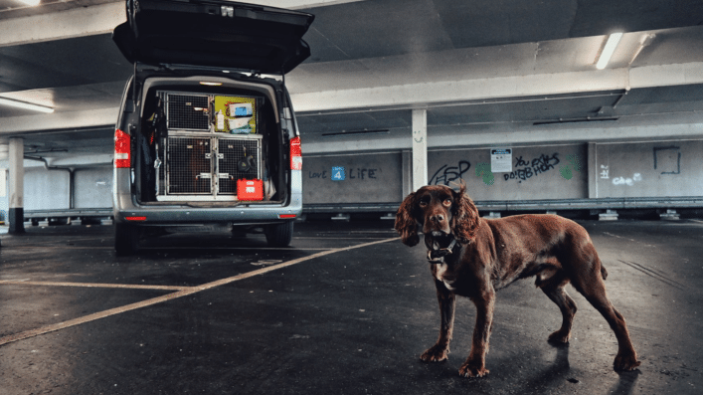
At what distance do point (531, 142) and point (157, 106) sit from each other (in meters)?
20.0

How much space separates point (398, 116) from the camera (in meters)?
16.6

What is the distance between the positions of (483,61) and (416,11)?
4.53 m

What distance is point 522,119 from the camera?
17890 mm

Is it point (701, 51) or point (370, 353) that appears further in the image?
point (701, 51)

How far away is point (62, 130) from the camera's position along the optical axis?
55.4ft

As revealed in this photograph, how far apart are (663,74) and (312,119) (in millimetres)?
11666

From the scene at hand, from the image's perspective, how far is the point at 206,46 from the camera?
519 cm

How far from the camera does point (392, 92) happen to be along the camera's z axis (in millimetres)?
13483

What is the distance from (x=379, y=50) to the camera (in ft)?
30.1

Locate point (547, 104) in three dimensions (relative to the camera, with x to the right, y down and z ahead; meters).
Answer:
(6.86, -3.24, 14.71)

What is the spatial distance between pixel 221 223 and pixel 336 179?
806 inches

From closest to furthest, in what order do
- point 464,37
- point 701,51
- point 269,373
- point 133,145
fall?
point 269,373 → point 133,145 → point 464,37 → point 701,51

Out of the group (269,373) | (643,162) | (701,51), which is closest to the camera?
(269,373)

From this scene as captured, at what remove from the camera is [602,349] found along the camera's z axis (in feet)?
7.07

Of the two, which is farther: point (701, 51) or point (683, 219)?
point (683, 219)

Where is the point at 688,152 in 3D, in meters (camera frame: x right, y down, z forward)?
(17.14, -2.27, 21.30)

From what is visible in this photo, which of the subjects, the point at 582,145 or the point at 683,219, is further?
the point at 582,145

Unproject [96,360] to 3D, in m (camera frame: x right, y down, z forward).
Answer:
(-1.23, 0.79, 2.02)

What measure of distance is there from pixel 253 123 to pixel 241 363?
15.4 feet

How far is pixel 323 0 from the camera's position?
22.0 feet

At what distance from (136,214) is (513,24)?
6.97 m

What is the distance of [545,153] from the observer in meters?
22.8
